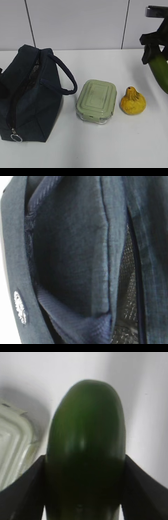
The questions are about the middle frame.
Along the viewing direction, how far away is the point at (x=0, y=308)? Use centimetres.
26.3cm
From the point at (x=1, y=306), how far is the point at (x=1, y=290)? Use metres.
0.024m
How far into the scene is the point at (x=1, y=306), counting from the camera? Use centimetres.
26.3cm
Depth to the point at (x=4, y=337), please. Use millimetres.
264mm
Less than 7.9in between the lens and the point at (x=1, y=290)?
No
